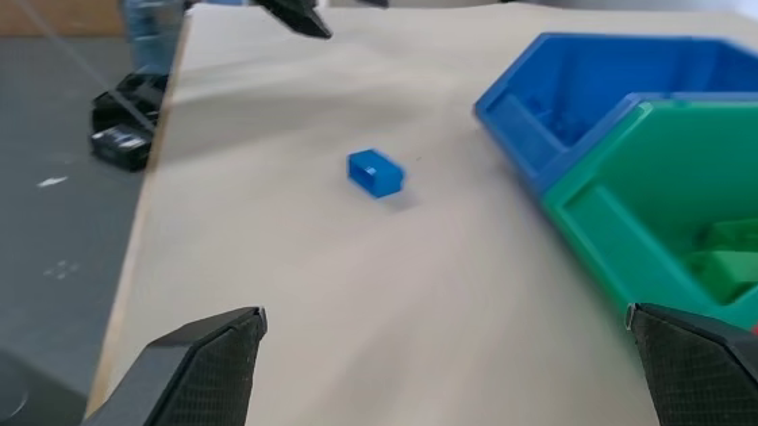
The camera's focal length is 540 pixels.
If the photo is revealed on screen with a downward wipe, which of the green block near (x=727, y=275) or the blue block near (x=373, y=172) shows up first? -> The blue block
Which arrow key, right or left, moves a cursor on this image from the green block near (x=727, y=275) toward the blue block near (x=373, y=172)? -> Left
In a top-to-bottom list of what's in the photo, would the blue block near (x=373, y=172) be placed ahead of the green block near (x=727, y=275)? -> Yes
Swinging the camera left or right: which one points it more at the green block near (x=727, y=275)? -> Right
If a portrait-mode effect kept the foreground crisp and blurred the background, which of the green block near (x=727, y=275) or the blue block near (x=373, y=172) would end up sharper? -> The green block
